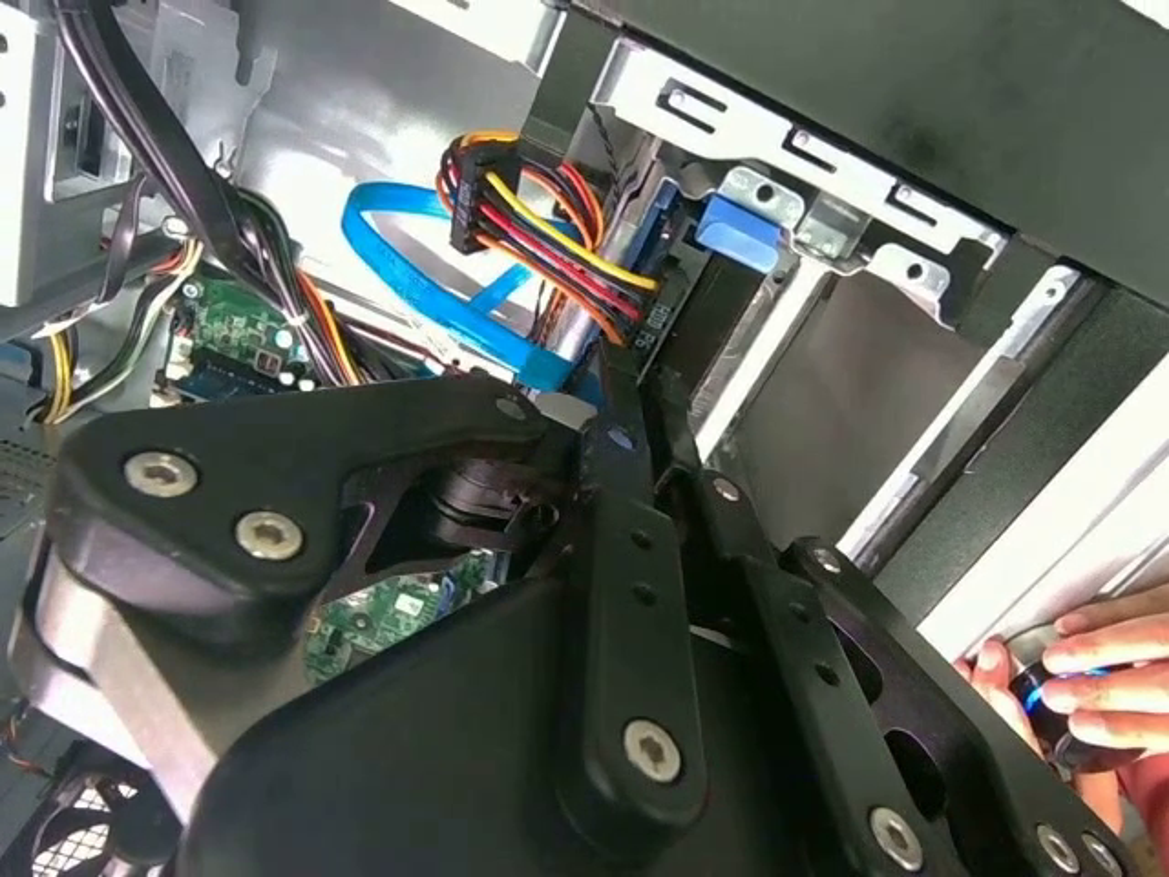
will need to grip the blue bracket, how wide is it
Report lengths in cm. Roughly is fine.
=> 1
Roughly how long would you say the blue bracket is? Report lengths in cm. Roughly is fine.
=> 2
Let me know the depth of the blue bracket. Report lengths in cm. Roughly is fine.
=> 15
